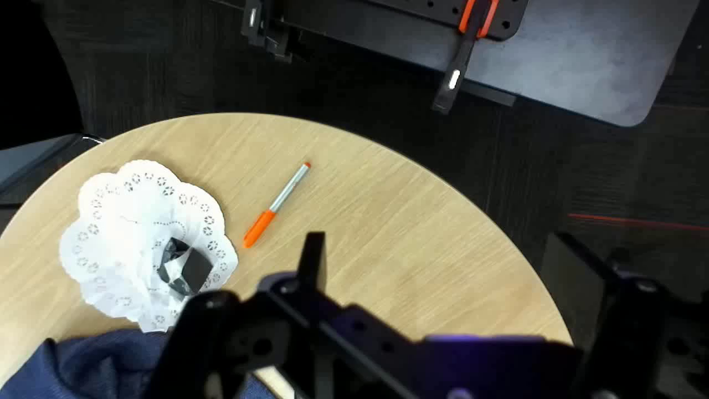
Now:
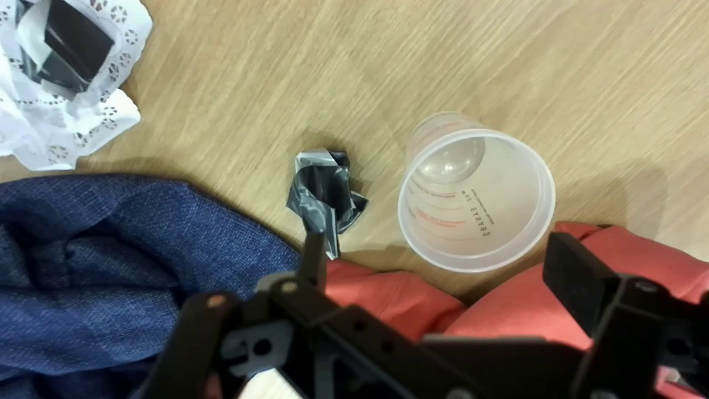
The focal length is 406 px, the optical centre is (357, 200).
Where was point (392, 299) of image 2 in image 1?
out of view
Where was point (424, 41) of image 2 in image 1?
[387, 305]
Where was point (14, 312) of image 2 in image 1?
out of view
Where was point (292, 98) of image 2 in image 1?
hidden
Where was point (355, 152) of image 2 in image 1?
hidden
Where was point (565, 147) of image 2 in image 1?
hidden
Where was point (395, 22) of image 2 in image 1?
[372, 292]
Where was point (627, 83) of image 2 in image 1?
hidden
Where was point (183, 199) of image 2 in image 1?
hidden
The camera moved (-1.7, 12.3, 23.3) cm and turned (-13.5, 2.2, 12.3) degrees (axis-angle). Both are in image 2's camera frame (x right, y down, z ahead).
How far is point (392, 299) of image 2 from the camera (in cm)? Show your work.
Match in image 1: out of view, so can't triangulate
Depth ≈ 37.0 cm
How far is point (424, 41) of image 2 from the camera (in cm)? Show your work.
Match in image 1: (387, 305)
Lens distortion: small
Without the rotation = (387, 305) rotated by (13.5, -2.2, -12.3) degrees = (382, 201)
Shift in y = 201 - 41 = 160 px
Pixels from centre = 201 - 200 = 1 px
Depth = (focal length · move down - pixels from centre · move ahead) / shift = (406 · 12.3 - 1 · 23.3) / 160 = (4993.8 - 23.3) / 160 = 4970.5 / 160 = 31.1 cm
